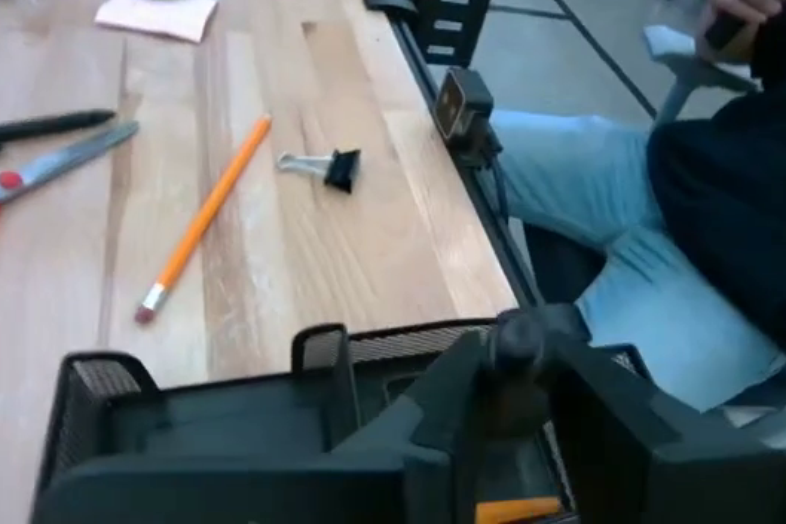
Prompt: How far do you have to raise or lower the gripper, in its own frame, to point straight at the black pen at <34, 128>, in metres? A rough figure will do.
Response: 0.03 up

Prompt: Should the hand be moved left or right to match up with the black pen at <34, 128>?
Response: left

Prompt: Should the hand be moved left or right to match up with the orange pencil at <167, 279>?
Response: left

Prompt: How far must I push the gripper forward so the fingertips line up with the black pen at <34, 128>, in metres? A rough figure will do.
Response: 0.20

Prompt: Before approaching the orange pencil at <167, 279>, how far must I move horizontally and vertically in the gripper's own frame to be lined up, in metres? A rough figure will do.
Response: 0.17 to the left / 0.04 down

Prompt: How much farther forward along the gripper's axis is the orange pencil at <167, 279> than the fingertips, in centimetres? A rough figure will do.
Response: 14

